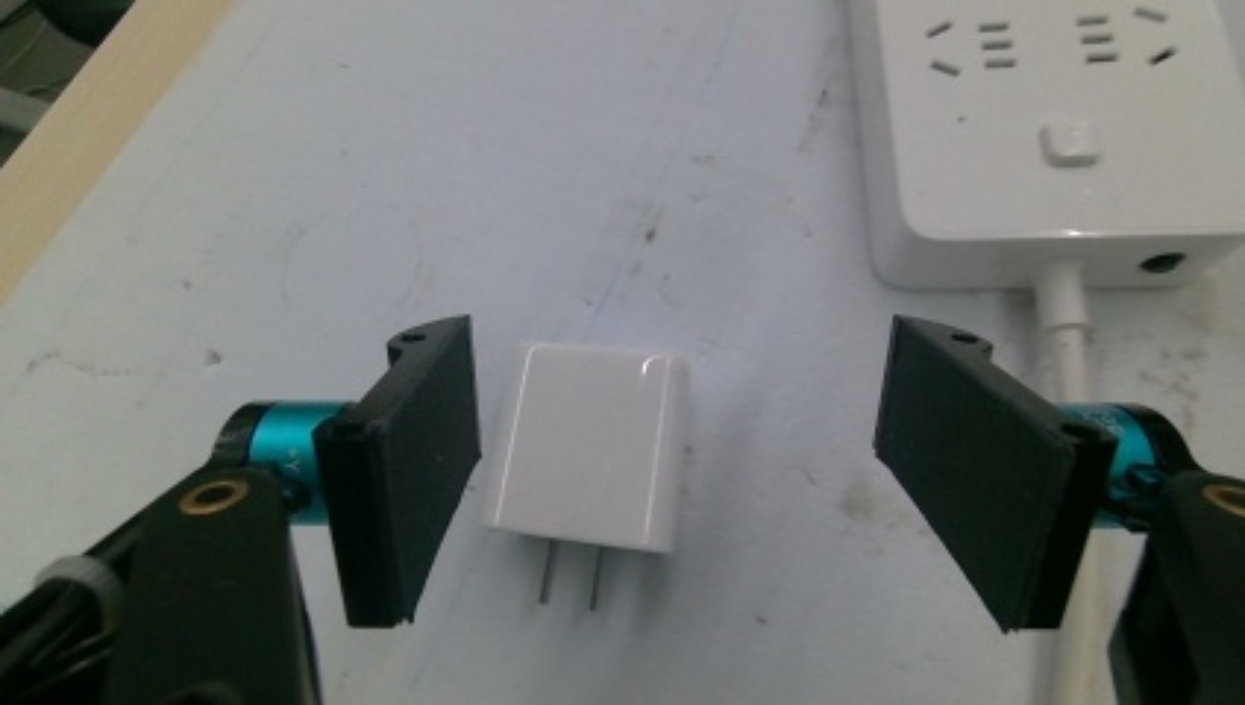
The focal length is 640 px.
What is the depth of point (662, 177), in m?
0.21
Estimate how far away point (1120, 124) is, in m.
0.16
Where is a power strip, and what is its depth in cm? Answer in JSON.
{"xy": [1052, 139], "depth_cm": 16.1}
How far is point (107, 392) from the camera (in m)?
0.21
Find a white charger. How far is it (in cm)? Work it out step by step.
Position in the image: (591, 445)
Edges: (491, 465), (677, 485)
Apparent size = √((677 - 491)² + (485 - 465)²) = 187 px
Actual size ≈ 4.6 cm
Depth = focal length × actual size / apparent size = 640 × 4.6 / 187 = 15.7 cm
